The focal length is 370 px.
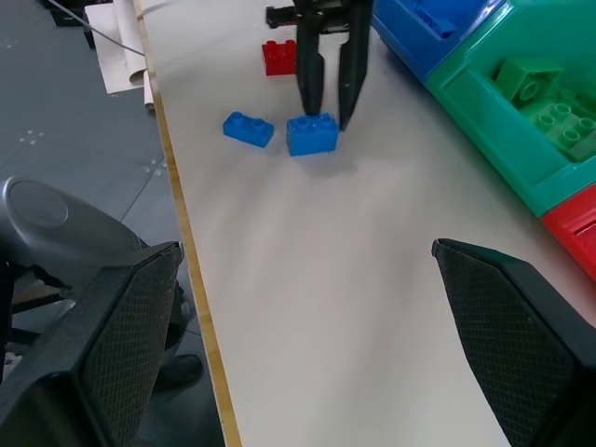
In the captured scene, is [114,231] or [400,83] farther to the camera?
[114,231]

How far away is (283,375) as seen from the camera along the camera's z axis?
0.168m

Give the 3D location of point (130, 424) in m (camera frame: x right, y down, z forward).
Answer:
(-0.030, 0.038, 0.068)

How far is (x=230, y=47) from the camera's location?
32.5 centimetres

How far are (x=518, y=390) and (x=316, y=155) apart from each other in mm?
200

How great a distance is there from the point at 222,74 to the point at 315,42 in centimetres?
9.8

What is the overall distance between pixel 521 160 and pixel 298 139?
0.133 meters

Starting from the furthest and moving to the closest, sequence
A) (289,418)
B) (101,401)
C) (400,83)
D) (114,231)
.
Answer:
(114,231) > (400,83) > (289,418) > (101,401)

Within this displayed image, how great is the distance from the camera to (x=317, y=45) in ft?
0.776

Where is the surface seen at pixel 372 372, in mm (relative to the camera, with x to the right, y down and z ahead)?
(37, 69, 169)

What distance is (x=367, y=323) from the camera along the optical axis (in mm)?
183

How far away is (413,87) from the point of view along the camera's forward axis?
29.5cm

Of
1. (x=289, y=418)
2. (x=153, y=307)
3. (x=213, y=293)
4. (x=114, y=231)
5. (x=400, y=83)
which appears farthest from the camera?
(x=114, y=231)

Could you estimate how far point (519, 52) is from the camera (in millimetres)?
252

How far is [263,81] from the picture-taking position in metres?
0.297

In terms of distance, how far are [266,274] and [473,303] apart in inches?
5.02

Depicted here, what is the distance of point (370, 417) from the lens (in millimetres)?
158

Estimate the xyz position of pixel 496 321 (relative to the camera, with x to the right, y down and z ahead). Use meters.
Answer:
(0.041, 0.020, 0.074)

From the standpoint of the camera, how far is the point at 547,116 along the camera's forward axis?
22.6 cm

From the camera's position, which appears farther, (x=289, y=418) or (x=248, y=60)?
(x=248, y=60)

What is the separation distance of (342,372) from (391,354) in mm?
25

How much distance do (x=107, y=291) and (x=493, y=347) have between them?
0.077 meters

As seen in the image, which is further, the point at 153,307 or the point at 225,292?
the point at 225,292
